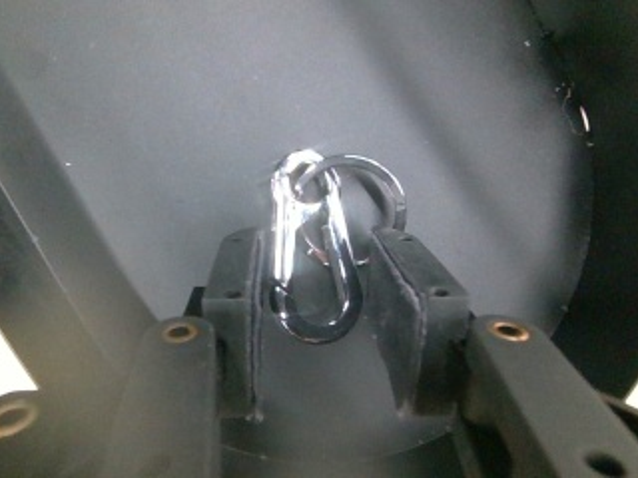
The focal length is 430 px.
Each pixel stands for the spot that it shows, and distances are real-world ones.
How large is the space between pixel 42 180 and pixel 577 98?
0.147m

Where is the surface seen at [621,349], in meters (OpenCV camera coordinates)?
(0.069, 0.025, 0.106)

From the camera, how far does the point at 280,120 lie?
0.386ft

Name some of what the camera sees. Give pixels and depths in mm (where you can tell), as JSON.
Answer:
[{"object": "silver carabiner", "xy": [310, 255], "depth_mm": 98}, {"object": "key ring", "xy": [375, 180]}]

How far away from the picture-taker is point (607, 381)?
0.343 ft

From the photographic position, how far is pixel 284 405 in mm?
122

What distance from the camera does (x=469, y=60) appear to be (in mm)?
122

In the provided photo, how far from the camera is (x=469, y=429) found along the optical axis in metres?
0.071

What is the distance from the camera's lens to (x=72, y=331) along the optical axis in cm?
11.0

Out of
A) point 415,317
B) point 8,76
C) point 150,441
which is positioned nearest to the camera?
point 150,441

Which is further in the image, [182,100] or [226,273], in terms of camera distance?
[182,100]

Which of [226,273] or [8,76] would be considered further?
[8,76]

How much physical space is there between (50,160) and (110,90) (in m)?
0.025

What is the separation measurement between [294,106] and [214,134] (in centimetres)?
2.3

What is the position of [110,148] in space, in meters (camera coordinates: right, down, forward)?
(-0.057, -0.025, 0.113)

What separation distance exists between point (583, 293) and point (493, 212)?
32 millimetres

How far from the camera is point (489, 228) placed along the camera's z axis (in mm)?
125

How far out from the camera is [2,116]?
0.360 ft
